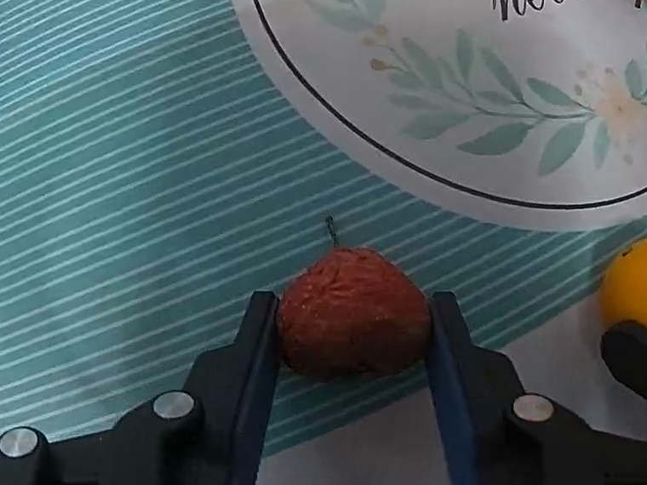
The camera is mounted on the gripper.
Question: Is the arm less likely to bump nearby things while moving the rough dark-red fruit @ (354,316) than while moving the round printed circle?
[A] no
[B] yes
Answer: [B] yes

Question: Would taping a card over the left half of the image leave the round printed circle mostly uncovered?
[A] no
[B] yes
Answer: [B] yes

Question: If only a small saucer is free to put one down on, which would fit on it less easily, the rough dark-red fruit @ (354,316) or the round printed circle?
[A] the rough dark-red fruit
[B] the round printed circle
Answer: [B] the round printed circle

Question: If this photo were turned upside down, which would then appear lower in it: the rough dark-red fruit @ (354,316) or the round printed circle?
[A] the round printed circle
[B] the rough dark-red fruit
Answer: [A] the round printed circle

